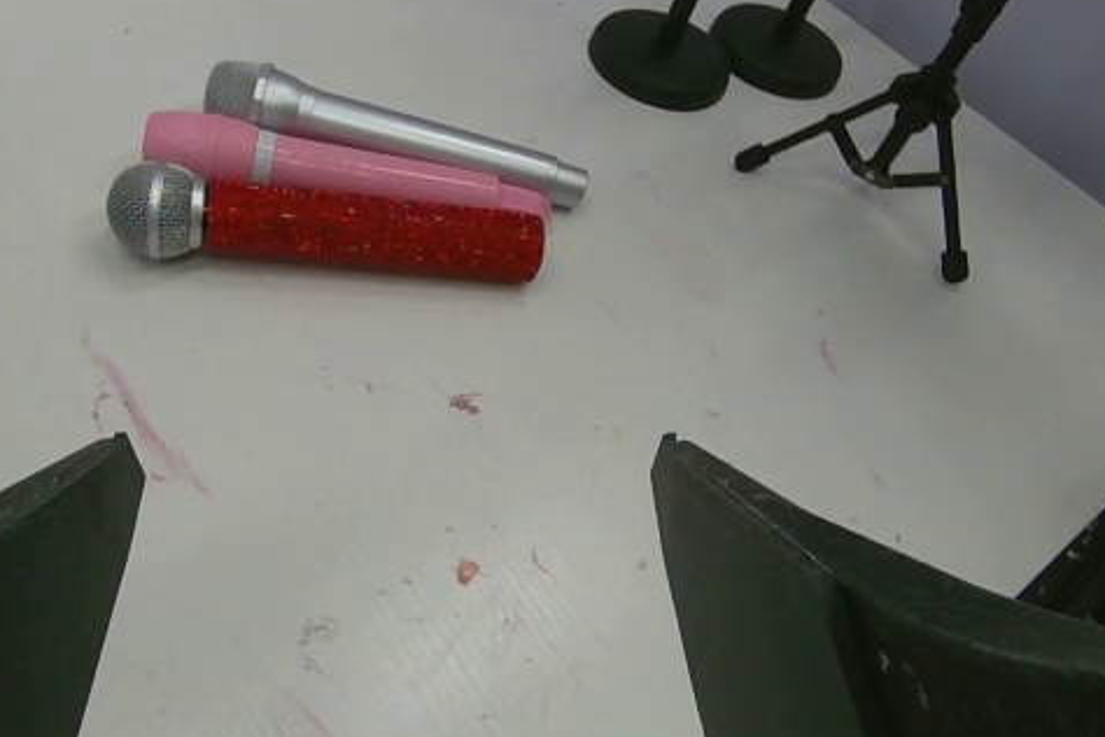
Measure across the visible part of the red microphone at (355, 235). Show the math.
Actual size ≈ 23.0 cm
Opposite edges: (109, 205), (541, 259)
Size in the image = √((541 - 109)² + (259 - 205)²) = 435 px
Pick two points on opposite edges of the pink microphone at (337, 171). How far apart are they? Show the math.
Actual size ≈ 23.4 cm
Opposite edges: (145, 133), (550, 214)
Size in the image = √((550 - 145)² + (214 - 133)²) = 413 px
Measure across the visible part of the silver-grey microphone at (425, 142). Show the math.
Actual size ≈ 23.3 cm
Opposite edges: (208, 80), (584, 189)
Size in the image = √((584 - 208)² + (189 - 80)²) = 391 px
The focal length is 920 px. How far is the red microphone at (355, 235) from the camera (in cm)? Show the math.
Distance from the camera = focal length × actual size / size in the image = 920 × 23.0 / 435 = 48.6 cm
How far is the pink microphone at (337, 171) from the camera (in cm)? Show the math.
Distance from the camera = focal length × actual size / size in the image = 920 × 23.4 / 413 = 52.1 cm
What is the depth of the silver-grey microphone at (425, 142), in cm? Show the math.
Distance from the camera = focal length × actual size / size in the image = 920 × 23.3 / 391 = 54.8 cm
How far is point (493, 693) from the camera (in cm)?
38.3
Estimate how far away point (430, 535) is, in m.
0.42
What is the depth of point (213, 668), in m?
0.37
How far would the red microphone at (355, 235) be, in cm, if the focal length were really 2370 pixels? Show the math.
Distance from the camera = focal length × actual size / size in the image = 2370 × 23.0 / 435 = 125.3 cm
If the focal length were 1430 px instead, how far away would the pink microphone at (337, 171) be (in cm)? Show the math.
Distance from the camera = focal length × actual size / size in the image = 1430 × 23.4 / 413 = 81.0 cm
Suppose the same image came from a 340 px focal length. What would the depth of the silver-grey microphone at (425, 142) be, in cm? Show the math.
Distance from the camera = focal length × actual size / size in the image = 340 × 23.3 / 391 = 20.3 cm
